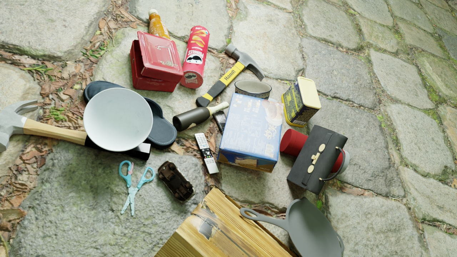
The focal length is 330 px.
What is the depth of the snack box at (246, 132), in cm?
91.3
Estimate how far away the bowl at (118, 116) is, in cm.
74.4
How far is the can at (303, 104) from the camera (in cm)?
109.4
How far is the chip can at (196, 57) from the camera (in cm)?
104.6
